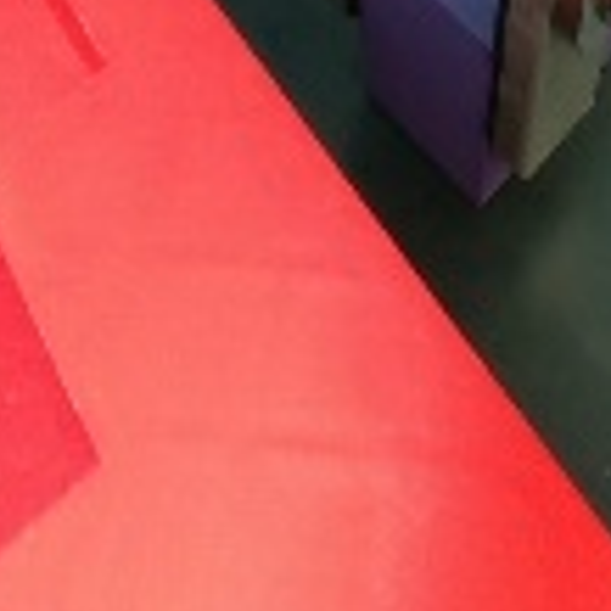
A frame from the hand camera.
Check whether the distance from the camera to pixel (210,126) exceeds 0.05m.
Yes.

Along the viewing direction, how far away is pixel (311,42)?
0.170m.

How much distance separates the camera from pixel (64,114)?
0.096m.

